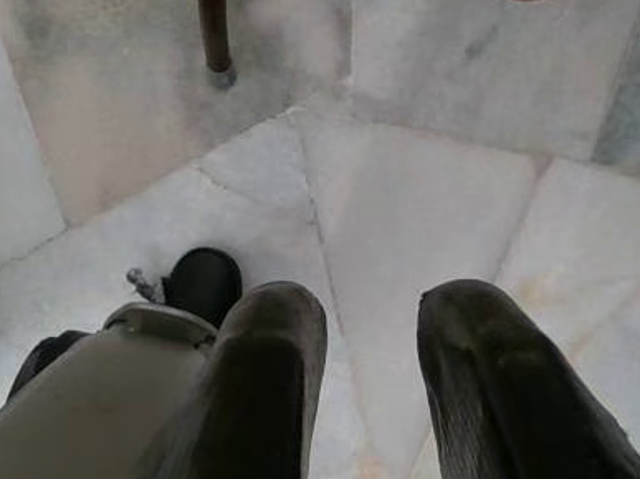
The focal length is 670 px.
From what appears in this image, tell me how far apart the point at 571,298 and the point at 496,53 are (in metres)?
0.26

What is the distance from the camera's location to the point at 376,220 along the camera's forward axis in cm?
65.6

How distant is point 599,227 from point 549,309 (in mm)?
97

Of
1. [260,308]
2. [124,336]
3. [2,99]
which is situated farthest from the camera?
[2,99]

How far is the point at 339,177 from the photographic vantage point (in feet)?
2.14

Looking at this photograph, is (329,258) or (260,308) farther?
(329,258)

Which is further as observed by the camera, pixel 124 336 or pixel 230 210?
pixel 230 210

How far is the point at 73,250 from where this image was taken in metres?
0.65

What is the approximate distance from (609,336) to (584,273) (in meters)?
0.07

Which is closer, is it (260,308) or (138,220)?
(260,308)

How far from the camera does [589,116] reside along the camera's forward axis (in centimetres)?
65.8

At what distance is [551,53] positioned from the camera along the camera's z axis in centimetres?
65.2

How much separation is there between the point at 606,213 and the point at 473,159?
5.76 inches

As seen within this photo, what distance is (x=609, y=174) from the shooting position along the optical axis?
0.66 metres

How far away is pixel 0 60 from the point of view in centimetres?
64.3

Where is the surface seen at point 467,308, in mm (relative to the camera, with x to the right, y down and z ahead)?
(19, 9, 88)

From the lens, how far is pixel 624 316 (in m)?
0.68

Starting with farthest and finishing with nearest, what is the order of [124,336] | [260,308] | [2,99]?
[2,99]
[124,336]
[260,308]

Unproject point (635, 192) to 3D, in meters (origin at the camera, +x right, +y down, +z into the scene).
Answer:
(0.317, -0.047, 0.665)

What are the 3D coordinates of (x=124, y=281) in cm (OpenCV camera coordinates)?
(-18.9, 4.1, 65.0)

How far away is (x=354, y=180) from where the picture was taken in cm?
65.2

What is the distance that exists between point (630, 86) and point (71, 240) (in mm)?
567

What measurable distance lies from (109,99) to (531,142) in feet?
1.35
